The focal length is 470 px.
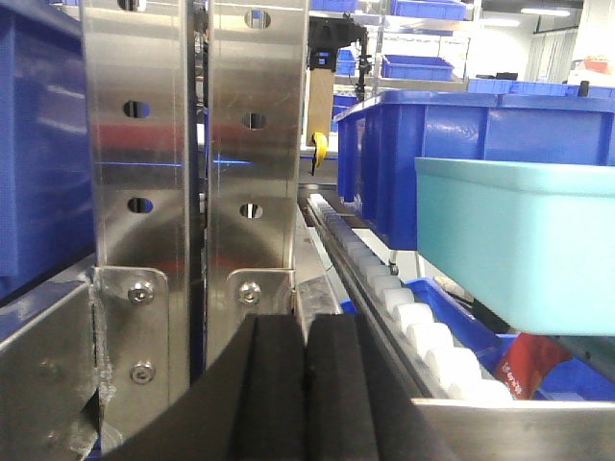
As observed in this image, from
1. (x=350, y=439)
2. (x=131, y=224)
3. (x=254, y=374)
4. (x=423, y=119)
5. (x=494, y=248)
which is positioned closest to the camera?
(x=350, y=439)

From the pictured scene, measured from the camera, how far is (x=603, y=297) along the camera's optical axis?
0.917 feet

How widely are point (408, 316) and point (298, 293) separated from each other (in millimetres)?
162

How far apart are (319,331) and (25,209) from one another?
0.770 feet

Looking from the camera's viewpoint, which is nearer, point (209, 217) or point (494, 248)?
point (209, 217)

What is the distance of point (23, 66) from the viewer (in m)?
0.25

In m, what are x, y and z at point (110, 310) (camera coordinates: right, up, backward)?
(-0.101, -0.056, -0.265)

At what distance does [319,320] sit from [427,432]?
0.113 feet

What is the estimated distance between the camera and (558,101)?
49.3 centimetres

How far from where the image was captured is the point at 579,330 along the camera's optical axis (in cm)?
28.1

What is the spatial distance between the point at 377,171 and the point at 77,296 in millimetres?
382

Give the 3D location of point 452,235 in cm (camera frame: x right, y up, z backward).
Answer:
(13.6, -2.3, -40.8)

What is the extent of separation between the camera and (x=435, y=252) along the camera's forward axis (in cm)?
45.7

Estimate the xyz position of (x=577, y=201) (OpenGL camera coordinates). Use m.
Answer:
(0.165, 0.004, -0.280)

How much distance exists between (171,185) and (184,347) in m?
0.10

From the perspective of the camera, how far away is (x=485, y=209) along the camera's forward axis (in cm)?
33.2

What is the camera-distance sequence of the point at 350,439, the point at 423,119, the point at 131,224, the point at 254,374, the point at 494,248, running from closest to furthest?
the point at 350,439
the point at 254,374
the point at 131,224
the point at 494,248
the point at 423,119

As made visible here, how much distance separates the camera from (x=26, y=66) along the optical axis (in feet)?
0.83

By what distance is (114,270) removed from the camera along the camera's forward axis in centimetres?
26.5

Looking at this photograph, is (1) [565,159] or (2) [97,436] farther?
(1) [565,159]

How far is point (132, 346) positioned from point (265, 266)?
0.09 m

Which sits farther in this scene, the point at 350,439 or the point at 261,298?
the point at 261,298

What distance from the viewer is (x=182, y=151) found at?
0.794 feet
